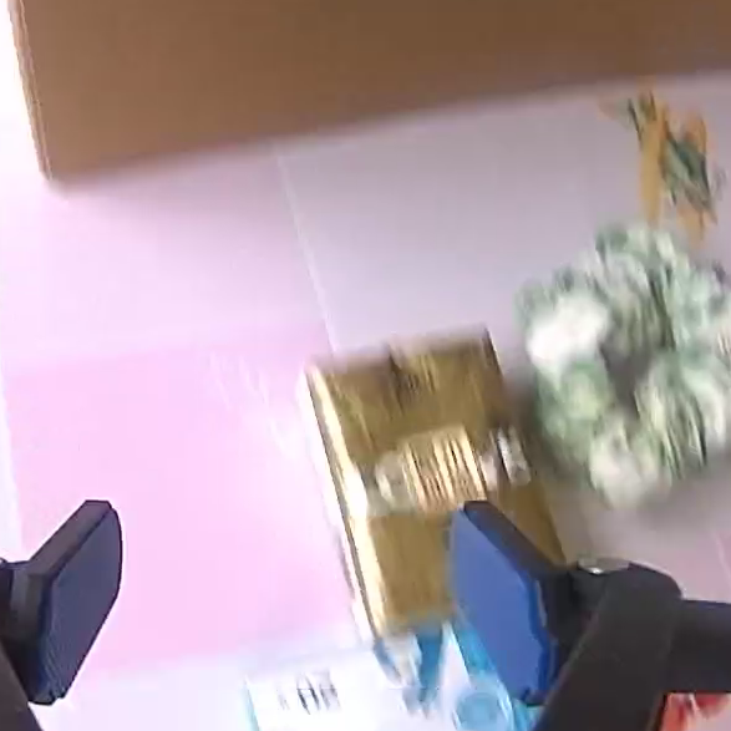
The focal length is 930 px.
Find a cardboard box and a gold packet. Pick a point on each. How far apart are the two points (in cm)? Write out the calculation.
Cardboard box: at (191, 3), depth ≈ 25.4 cm
Gold packet: at (419, 430), depth ≈ 24.8 cm
Difference across the image ≈ 13.5 cm
Depth difference = 25.4 − 24.8 = 0.6 cm
Total distance = √(difference across the image² + depth difference²) = √(13.5² + 0.6²) = 13.5 cm
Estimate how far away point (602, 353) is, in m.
0.264
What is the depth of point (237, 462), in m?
0.268
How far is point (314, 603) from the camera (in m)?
0.249
